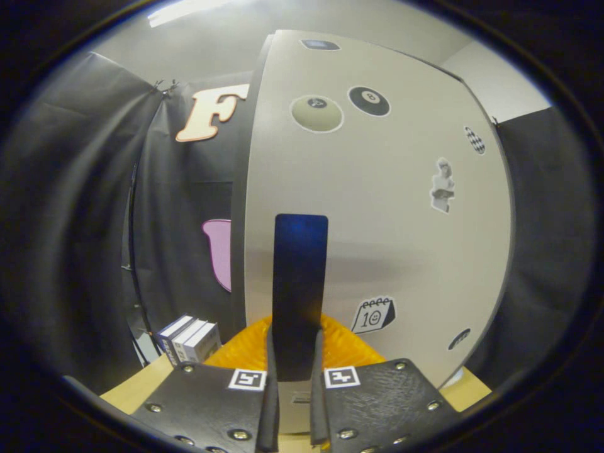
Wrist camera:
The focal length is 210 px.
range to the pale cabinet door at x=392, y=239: 6.1 inches.
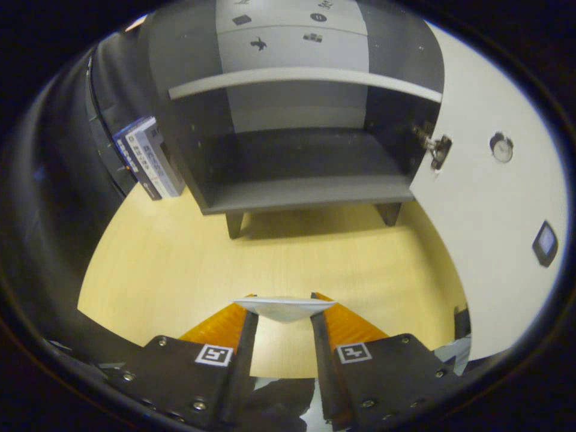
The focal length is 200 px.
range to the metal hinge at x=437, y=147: 7.5 inches.
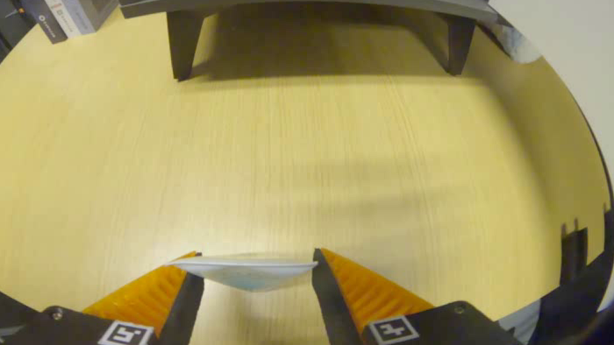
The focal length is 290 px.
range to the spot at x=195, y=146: 9.3 inches.
